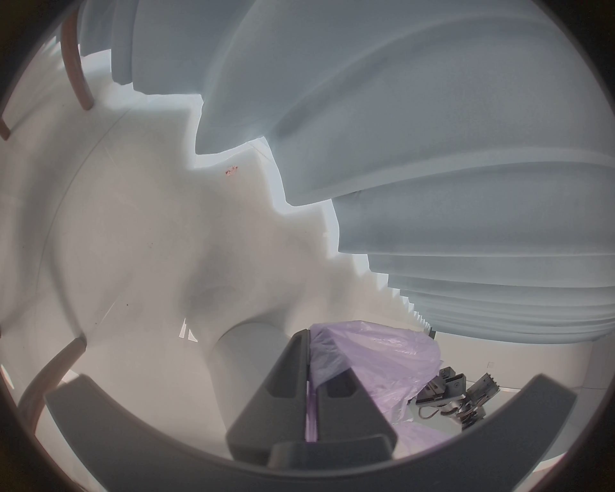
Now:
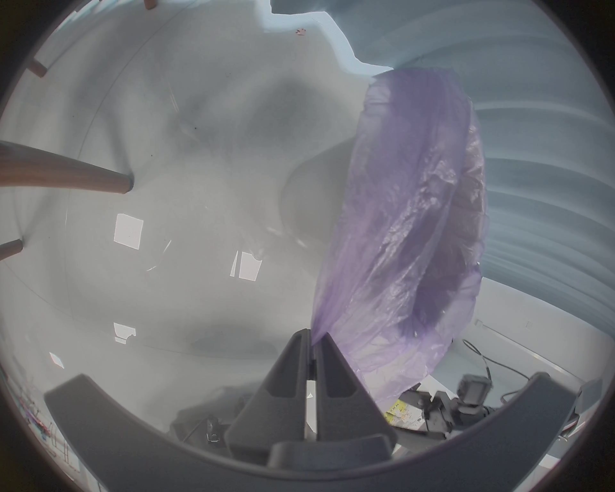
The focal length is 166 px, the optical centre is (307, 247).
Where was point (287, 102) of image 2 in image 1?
[208, 273]
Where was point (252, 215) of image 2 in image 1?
[186, 372]
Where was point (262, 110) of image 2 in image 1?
[185, 286]
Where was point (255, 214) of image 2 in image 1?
[188, 372]
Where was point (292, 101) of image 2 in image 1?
[213, 270]
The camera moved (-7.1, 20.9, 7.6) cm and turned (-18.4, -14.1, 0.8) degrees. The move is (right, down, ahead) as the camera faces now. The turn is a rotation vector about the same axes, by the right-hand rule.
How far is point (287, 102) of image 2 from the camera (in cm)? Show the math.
Match in image 1: (208, 273)
Lens distortion: too large to triangulate
Estimated depth ≈ 23.5 cm
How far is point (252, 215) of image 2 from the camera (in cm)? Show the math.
Match in image 1: (186, 372)
Lens distortion: too large to triangulate
Estimated depth ≈ 26.9 cm
